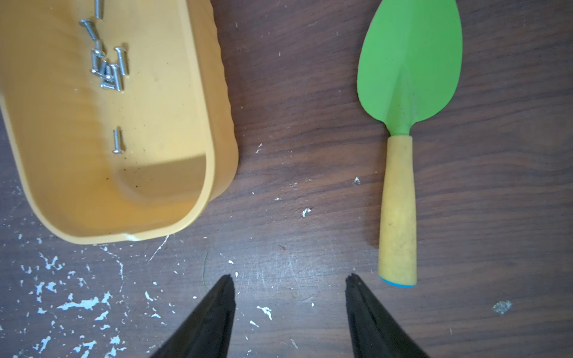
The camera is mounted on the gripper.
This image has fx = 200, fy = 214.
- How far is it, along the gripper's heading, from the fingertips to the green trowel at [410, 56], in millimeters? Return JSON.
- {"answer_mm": 114}
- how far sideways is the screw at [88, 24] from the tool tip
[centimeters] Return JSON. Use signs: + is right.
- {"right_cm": -19.9}
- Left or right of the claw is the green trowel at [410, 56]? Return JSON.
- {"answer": "right"}
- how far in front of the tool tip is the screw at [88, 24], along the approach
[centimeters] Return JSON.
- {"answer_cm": 17.7}
